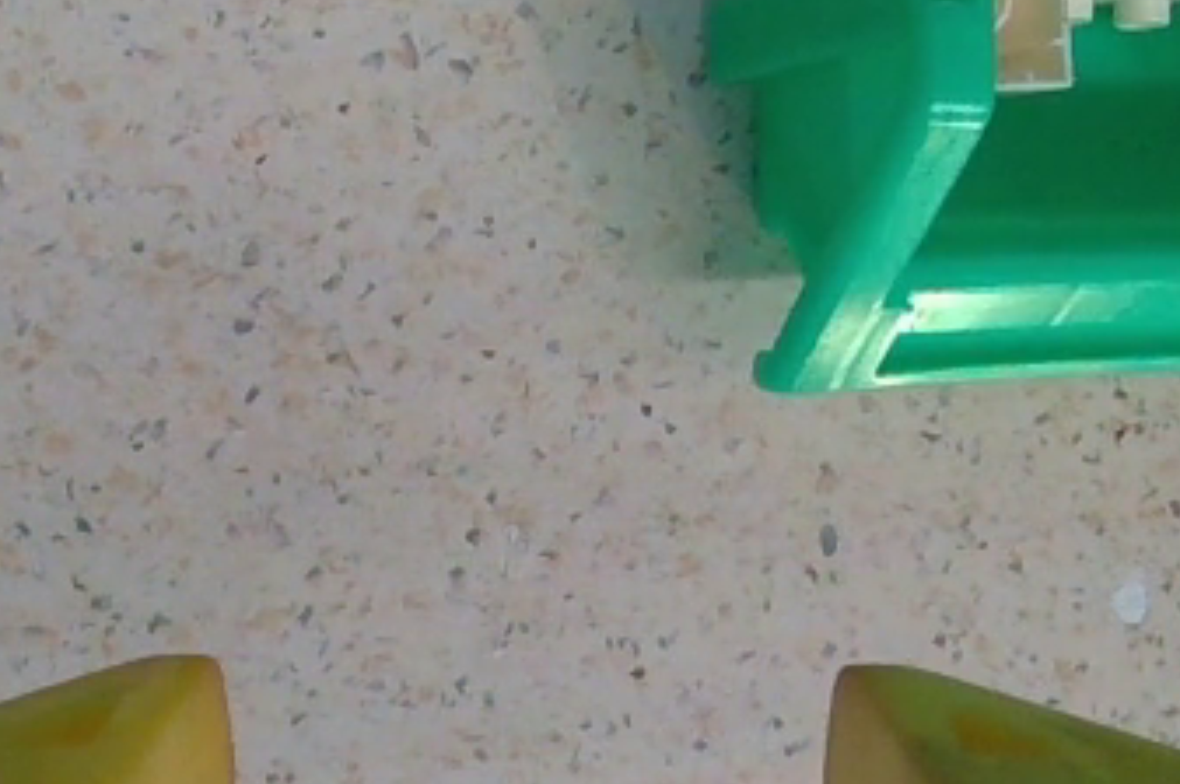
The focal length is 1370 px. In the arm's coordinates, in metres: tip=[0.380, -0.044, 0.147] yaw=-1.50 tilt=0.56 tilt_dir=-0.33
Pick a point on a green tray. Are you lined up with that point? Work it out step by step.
Green tray: pixel (859, 99)
Spot straight below the gripper: (336, 471)
Error right in the image: about 0.065 m
Error up in the image: about 0.057 m
Image right, in the arm's axes = (cos(yaw), sin(yaw)) = (cos(-1.50), sin(-1.50)) = (0.071, -0.997)
Image up, in the arm's axes = (-sin(yaw), cos(yaw)) = (0.997, 0.071)
Move = error right * image right + error up * image up = 0.065 * (0.071, -0.997) + 0.057 * (0.997, 0.071) = (0.061, -0.061) m
New position = tip + move = (0.380, -0.044) + (0.061, -0.061) = (0.441, -0.105) m
Length of the move = sqrt(0.061^2 + (-0.061)^2) = 0.086 m
Lined up (within 0.02 m)? 0.086 >= 0.02, so no
